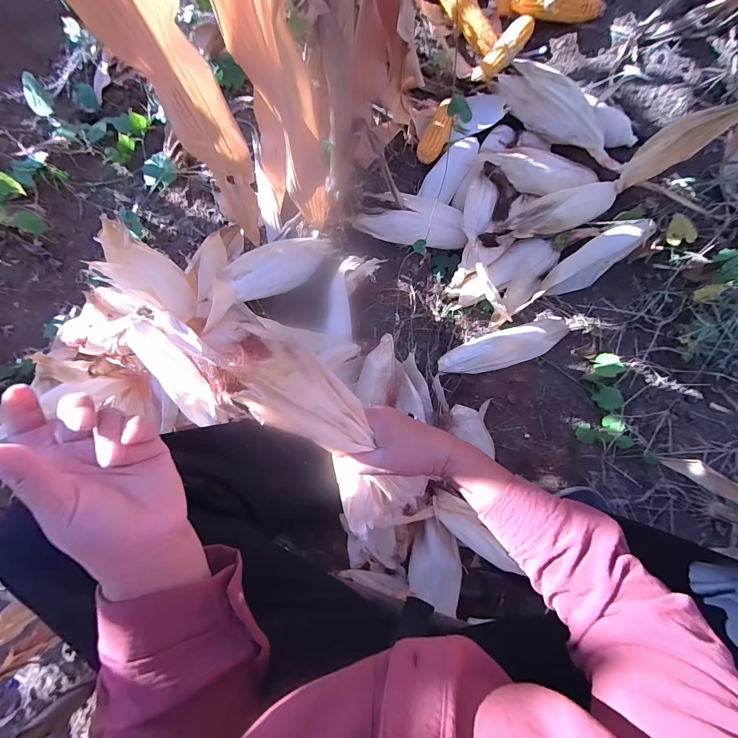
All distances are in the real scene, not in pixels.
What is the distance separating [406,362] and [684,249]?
53.1 cm

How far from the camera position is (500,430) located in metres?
0.667

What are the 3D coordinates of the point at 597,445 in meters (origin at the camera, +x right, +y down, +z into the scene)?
(0.420, 0.141, 0.642)

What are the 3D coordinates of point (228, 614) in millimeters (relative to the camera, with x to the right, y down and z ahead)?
(-104, 180, 257)

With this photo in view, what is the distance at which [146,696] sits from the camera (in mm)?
230

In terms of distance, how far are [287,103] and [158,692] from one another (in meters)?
0.547

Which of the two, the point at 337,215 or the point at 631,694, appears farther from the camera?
the point at 337,215

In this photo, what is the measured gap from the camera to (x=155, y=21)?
29.2 centimetres

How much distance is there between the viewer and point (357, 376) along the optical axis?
66.4 cm

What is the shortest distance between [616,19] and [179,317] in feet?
3.412

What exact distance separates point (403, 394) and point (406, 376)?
34 mm

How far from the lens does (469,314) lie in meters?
0.724

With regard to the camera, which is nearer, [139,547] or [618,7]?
[139,547]

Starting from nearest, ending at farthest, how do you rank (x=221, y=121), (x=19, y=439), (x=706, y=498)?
(x=19, y=439)
(x=221, y=121)
(x=706, y=498)

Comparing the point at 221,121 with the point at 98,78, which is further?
the point at 98,78

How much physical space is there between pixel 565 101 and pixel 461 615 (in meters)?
0.974

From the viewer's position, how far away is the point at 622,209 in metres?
0.647

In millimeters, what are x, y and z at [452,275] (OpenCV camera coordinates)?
(168, -189, 709)

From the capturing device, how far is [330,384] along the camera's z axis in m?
0.310

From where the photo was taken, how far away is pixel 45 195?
2.374 ft

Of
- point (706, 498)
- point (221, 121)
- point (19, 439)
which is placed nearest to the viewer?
point (19, 439)

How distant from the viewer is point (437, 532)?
2.028 feet

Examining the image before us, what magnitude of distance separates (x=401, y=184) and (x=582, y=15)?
1.662 feet
